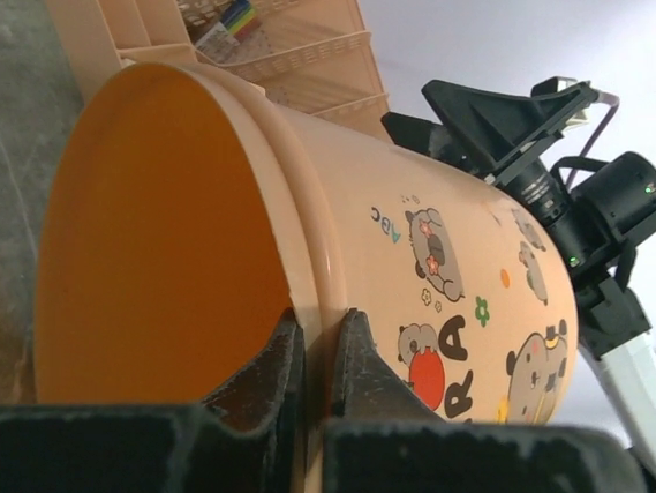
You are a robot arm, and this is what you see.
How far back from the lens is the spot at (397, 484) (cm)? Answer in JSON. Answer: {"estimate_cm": 3.2}
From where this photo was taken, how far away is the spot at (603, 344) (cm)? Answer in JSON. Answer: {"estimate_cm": 45.7}
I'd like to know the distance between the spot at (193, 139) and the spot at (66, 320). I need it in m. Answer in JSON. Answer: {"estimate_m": 0.113}
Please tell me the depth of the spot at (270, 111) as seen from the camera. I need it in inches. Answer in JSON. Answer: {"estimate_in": 5.8}
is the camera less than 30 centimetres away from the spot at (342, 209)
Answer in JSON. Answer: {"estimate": true}
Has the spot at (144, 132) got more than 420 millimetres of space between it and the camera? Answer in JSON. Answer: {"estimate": false}
